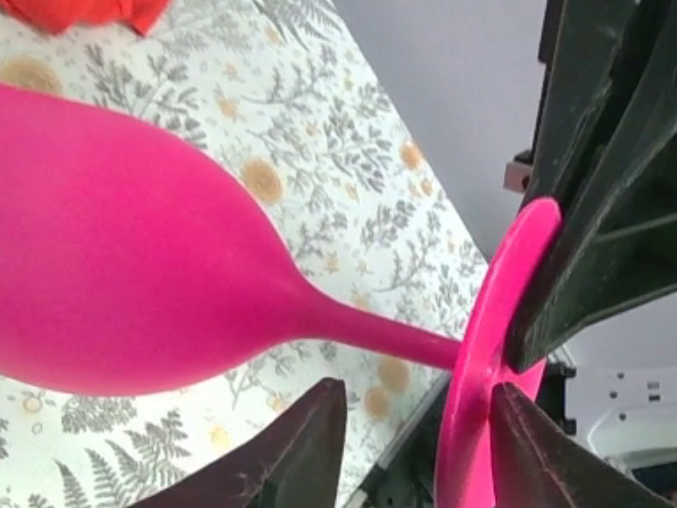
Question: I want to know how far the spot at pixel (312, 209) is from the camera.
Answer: The distance between the lens and the spot at pixel (312, 209) is 24.5in.

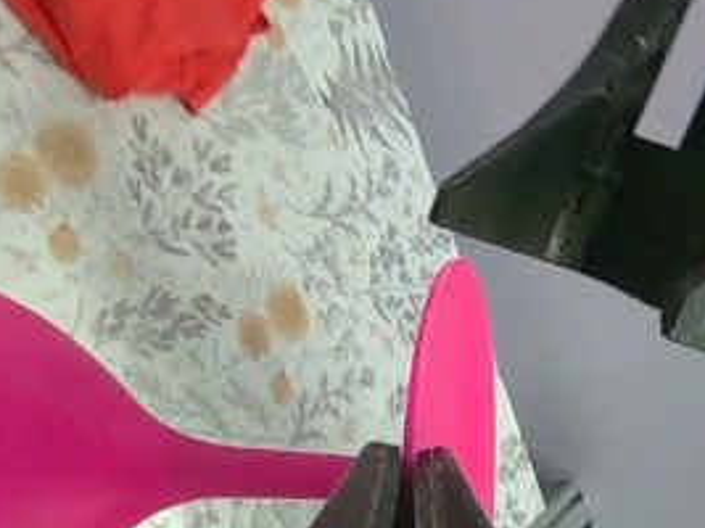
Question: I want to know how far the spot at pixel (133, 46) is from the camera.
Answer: The distance between the lens and the spot at pixel (133, 46) is 23.4in.

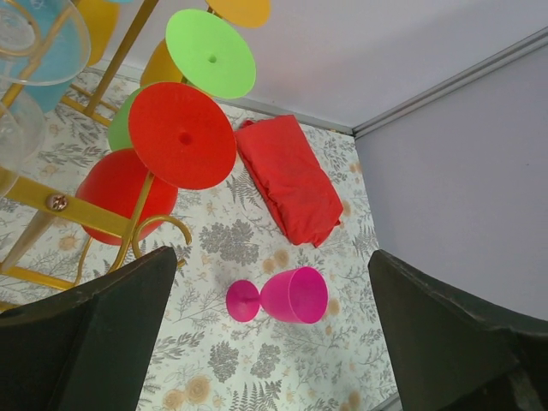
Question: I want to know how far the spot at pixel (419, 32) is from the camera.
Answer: The distance between the lens and the spot at pixel (419, 32) is 25.4in.

